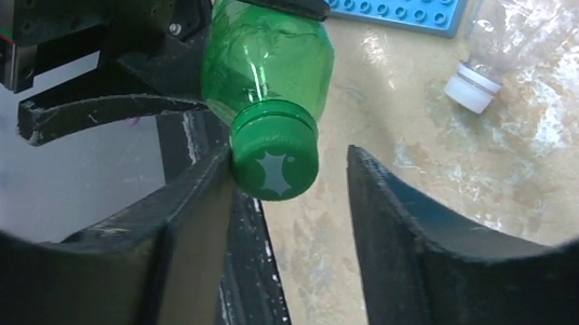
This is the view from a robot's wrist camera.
If a gripper is opened to exactly fit the green cap at [274, 135] and then used on the green bottle at [267, 68], would the opening be too narrow or too wide?
1: too wide 2: too narrow
2
If the green bottle at [267, 68] were used as a stand-in for the size of the green cap at [274, 135], would that underestimate or overestimate the size of the green cap at [274, 135]?
1: underestimate 2: overestimate
2
Counting pixel rows from the top of the image, which of the green cap at [274, 135] or the green bottle at [267, 68] has the lower row index?
1: the green bottle 2: the green cap
1
